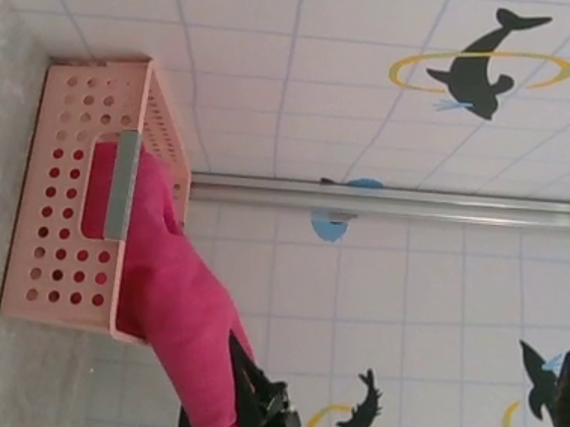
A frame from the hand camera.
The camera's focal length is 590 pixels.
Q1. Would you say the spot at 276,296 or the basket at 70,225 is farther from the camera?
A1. The spot at 276,296

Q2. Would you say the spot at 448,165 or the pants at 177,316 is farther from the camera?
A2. The spot at 448,165

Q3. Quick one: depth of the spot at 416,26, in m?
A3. About 0.38 m

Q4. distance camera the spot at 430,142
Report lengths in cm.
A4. About 60 cm

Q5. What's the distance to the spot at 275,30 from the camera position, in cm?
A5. About 40 cm

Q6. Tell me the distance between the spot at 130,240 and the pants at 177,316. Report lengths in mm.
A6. About 64 mm

